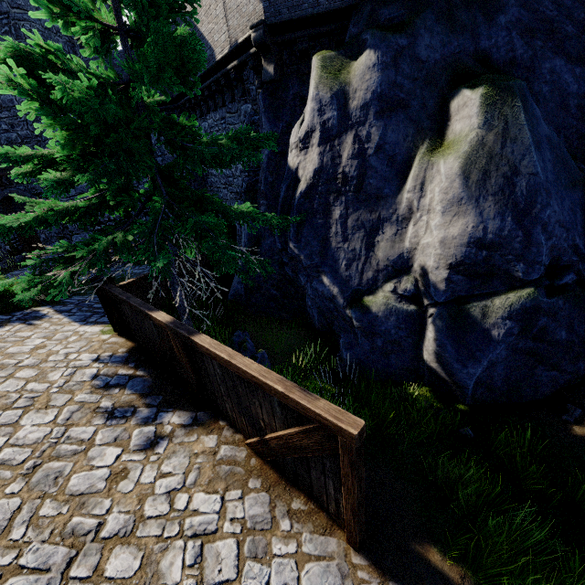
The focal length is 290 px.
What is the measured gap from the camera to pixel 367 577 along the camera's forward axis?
3.03m

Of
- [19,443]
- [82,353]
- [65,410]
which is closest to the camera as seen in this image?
[19,443]

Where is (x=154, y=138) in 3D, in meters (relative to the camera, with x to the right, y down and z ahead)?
(-8.50, -9.52, 18.08)

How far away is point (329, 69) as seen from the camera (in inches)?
292

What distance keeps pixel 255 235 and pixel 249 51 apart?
19.0 ft

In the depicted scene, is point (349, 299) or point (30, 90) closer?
point (30, 90)

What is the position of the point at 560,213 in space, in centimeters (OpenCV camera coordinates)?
(514, -152, 561)

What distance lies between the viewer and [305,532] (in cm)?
332

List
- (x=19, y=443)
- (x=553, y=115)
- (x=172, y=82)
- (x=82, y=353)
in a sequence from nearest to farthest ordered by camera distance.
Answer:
1. (x=19, y=443)
2. (x=172, y=82)
3. (x=82, y=353)
4. (x=553, y=115)

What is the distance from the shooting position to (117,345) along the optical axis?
6.13m

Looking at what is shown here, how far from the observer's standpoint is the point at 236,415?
13.8 ft

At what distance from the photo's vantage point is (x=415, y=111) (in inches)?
262

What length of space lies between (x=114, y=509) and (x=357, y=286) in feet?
19.2

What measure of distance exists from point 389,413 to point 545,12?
9659mm

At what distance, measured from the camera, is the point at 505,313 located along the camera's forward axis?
5738 mm

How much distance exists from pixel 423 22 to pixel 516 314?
686 cm

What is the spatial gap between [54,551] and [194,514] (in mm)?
1363

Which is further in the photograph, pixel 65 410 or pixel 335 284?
pixel 335 284

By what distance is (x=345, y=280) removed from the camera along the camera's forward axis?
23.8 ft

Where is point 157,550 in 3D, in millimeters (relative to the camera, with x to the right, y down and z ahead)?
(-1413, 2705, 3064)

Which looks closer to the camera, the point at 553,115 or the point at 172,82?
the point at 172,82

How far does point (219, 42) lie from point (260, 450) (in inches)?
513

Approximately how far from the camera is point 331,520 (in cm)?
348
